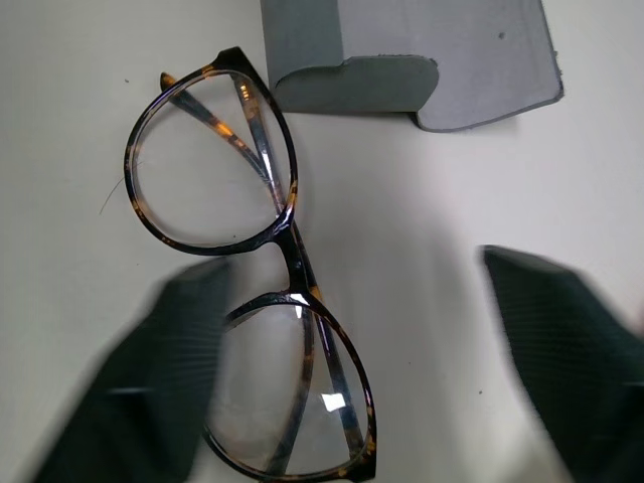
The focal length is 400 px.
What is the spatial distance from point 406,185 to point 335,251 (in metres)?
0.041

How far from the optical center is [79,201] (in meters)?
0.109

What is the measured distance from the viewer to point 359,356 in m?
0.129

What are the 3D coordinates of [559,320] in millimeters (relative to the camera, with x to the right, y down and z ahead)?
(45, 15, 72)

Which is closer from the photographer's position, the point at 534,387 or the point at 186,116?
the point at 534,387

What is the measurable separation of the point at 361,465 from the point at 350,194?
86mm

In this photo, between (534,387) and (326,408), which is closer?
(534,387)

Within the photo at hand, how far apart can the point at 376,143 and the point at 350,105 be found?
0.064 ft

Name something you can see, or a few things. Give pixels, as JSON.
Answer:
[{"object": "glasses", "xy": [254, 304]}]

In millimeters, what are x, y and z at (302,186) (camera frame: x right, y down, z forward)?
(-5, -18, 133)

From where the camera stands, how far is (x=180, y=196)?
11.8cm

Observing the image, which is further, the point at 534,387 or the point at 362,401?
the point at 362,401

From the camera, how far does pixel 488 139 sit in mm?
170

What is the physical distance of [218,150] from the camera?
0.125 metres

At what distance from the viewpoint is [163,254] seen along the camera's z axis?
4.46 inches

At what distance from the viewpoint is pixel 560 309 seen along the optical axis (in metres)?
0.072

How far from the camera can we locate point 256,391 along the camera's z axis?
0.375 ft
